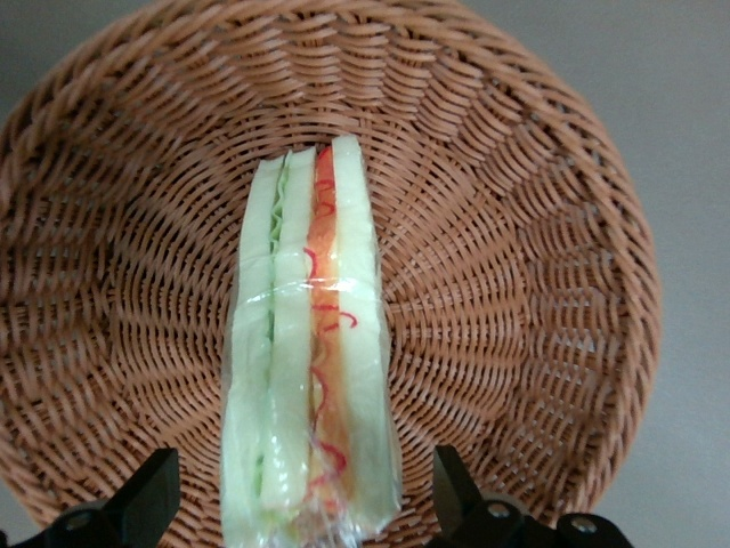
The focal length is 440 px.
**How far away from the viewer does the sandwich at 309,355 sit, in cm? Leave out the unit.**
14.5

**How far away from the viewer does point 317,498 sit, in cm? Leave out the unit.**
14.0

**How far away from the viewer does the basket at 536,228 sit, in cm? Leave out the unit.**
20.9

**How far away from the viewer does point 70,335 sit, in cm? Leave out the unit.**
20.9

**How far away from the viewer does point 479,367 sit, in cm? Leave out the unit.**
23.2

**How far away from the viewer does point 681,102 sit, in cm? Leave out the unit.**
22.7

